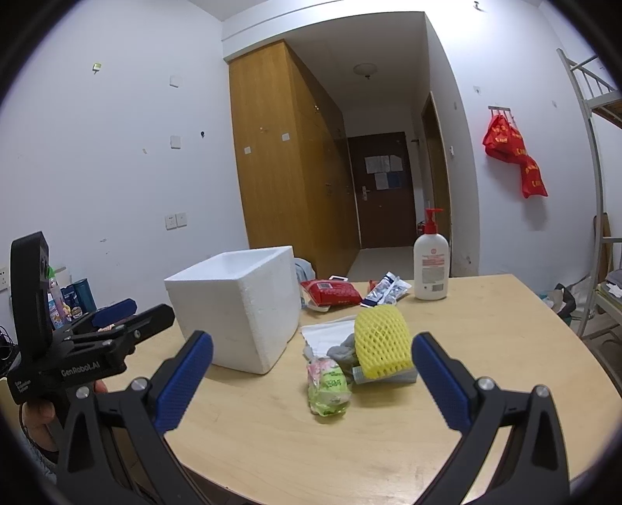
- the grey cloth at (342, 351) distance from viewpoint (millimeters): 309
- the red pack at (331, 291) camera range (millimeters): 507
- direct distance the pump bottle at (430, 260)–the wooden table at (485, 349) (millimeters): 226
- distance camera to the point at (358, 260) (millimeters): 3632
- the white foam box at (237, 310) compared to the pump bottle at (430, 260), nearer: white foam box
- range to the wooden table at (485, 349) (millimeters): 282
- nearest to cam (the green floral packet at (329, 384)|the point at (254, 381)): green floral packet at (329, 384)
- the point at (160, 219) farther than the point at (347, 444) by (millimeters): 973
